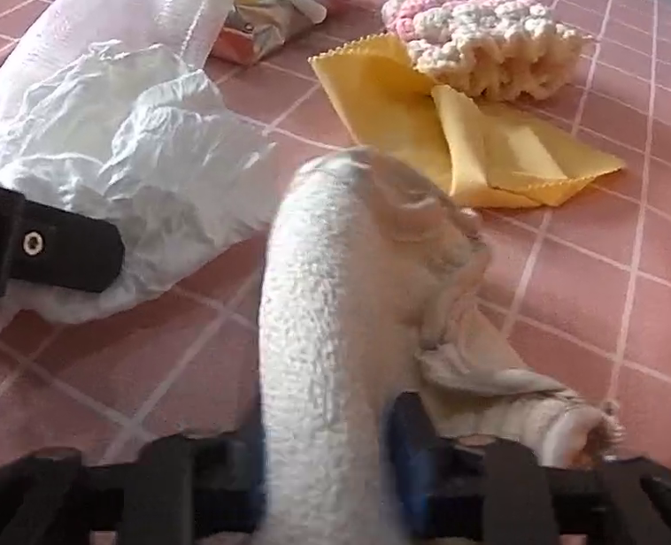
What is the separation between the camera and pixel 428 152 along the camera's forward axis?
25.5 cm

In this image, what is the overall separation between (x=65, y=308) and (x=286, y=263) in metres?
0.063

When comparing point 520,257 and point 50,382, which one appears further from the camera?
point 520,257

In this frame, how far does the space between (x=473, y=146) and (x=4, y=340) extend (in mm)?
178

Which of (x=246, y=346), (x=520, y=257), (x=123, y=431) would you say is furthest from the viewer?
(x=520, y=257)

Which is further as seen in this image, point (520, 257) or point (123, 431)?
point (520, 257)

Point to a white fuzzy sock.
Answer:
(332,277)

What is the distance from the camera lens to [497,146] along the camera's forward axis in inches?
10.35

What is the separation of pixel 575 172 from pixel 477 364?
0.426ft

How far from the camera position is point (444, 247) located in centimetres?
17.5

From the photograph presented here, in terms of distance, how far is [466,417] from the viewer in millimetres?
155

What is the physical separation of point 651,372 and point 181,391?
0.143m

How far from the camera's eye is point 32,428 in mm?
157

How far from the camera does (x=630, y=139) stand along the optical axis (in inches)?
11.56

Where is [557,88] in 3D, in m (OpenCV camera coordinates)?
(0.107, -0.089, 0.301)

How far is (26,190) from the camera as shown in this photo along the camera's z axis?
16.0 centimetres

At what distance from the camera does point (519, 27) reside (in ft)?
0.890

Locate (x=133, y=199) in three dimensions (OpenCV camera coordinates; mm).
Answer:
(-53, -19, 168)
